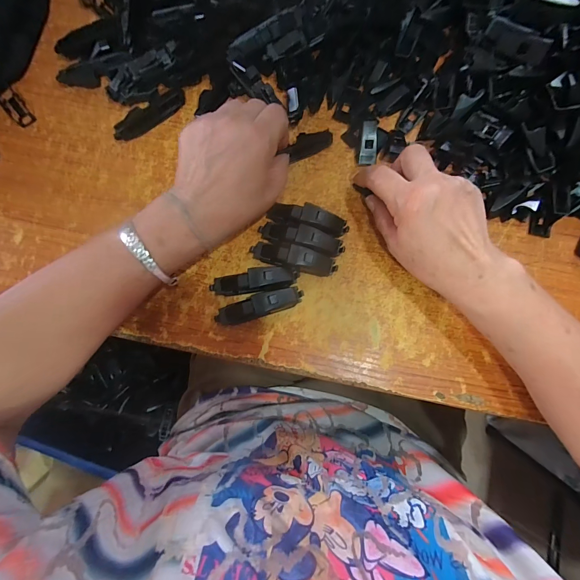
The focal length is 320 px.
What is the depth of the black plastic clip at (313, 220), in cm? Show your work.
Edges: (269, 209), (349, 229)
True size ≈ 7.9 cm
Size in the image = √((349 − 269)² + (229 − 209)²) = 82 px
Depth = focal length × true size ÷ size in the image = 320 × 7.9 ÷ 82 = 30.8 cm
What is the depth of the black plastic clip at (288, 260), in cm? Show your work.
Edges: (252, 247), (336, 269)
True size ≈ 8.3 cm
Size in the image = √((336 − 252)² + (269 − 247)²) = 87 px
Depth = focal length × true size ÷ size in the image = 320 × 8.3 ÷ 87 = 30.5 cm
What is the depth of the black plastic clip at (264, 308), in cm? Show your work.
Edges: (214, 319), (302, 291)
True size ≈ 8.4 cm
Size in the image = √((302 − 214)² + (319 − 291)²) = 92 px
Depth = focal length × true size ÷ size in the image = 320 × 8.4 ÷ 92 = 29.2 cm
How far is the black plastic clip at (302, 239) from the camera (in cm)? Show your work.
Edges: (260, 227), (344, 248)
True size ≈ 8.2 cm
Size in the image = √((344 − 260)² + (248 − 227)²) = 87 px
Depth = focal length × true size ÷ size in the image = 320 × 8.2 ÷ 87 = 30.2 cm
